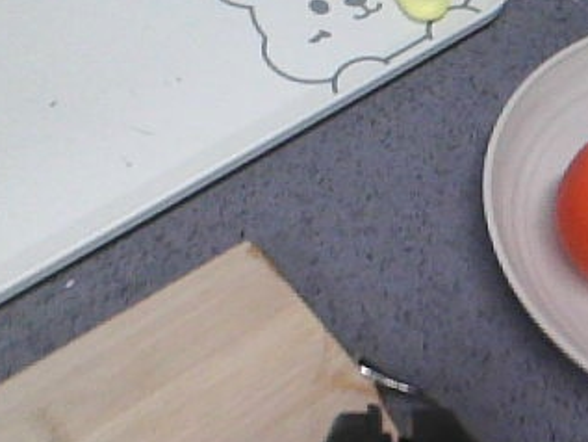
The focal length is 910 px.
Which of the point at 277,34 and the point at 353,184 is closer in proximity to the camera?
the point at 353,184

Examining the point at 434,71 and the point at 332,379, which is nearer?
the point at 332,379

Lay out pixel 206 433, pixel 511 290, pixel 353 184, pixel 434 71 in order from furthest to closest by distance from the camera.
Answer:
pixel 434 71 → pixel 353 184 → pixel 511 290 → pixel 206 433

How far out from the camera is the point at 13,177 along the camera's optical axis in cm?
39.6

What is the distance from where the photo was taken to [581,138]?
0.394 meters

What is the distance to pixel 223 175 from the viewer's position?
0.395 meters

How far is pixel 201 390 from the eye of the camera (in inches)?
12.77

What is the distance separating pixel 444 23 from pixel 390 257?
0.430 ft

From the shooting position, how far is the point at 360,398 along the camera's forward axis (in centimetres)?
32.0

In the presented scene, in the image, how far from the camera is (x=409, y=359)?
345 mm

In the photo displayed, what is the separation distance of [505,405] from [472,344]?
0.091 ft

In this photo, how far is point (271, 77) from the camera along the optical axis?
1.379 feet

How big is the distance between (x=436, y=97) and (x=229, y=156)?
4.04 inches

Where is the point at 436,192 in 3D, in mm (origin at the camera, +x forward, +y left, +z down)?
(388, -61, -13)

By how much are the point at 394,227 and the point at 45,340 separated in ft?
0.471

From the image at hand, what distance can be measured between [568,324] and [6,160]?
0.242m

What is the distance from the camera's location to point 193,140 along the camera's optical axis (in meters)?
0.402

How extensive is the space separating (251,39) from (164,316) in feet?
0.505

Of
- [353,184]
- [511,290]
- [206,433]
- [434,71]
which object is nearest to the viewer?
[206,433]

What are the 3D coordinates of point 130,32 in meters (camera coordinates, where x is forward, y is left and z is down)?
(0.439, 0.075, -0.087)

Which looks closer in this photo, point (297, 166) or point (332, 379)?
point (332, 379)

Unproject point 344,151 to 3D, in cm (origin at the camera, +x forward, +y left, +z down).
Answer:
(40.1, -2.2, -3.1)

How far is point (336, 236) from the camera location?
14.82 inches
